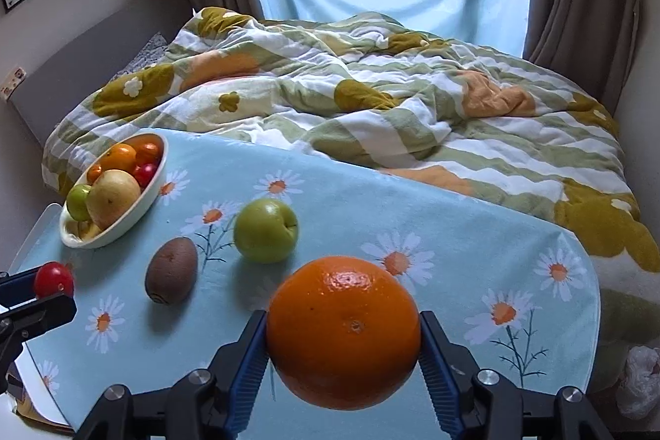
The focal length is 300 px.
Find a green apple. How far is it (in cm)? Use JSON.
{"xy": [267, 228], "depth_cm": 22.7}
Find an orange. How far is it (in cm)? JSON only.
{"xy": [341, 322], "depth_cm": 9.2}
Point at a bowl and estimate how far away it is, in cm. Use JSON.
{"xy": [133, 214], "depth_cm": 28.1}
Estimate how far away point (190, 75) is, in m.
0.78
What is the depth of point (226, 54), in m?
0.77
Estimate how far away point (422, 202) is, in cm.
28.4
